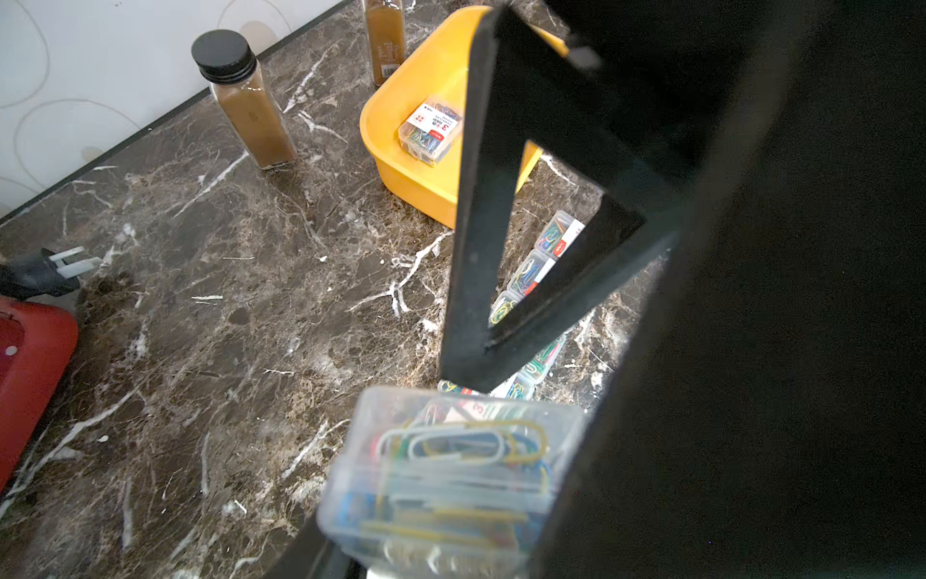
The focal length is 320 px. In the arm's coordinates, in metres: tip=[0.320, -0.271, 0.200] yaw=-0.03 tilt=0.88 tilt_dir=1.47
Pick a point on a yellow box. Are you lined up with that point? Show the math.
Yellow box: at (432, 73)
Where the gripper would land if it went straight down: (459, 472)
Offset right in the picture ≈ -0.018 m
Offset up in the picture ≈ 0.365 m
Picture right, in the arm's axes = (cos(yaw), sin(yaw)) = (cos(-0.03), sin(-0.03)) = (1.000, -0.030)
Picture up, in the arm's axes = (-sin(yaw), cos(yaw)) = (0.030, 1.000)
Move = offset right × picture right + offset up × picture up = -0.018 × (1.000, -0.030) + 0.365 × (0.030, 1.000) = (-0.007, 0.366) m
Goal = tip + move = (0.320, -0.271) + (-0.007, 0.366) = (0.313, 0.095) m
Length of the move = √((-0.007)² + 0.366²) = 0.366 m
Lined up (within 0.02 m)? 0.366 ≥ 0.02, so no
